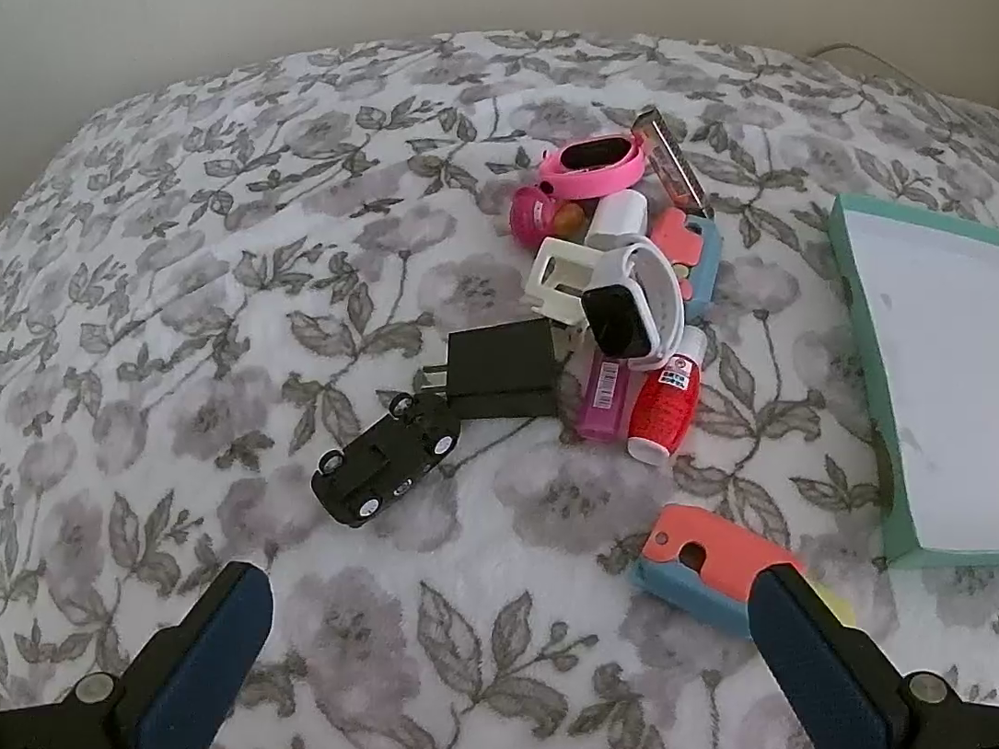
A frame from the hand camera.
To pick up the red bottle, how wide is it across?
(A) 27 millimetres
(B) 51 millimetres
A
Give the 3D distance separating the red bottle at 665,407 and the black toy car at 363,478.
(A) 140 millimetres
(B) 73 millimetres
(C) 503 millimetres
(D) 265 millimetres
A
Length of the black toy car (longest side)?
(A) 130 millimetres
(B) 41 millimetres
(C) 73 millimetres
C
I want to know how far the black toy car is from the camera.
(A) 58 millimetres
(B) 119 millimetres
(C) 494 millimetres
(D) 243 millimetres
D
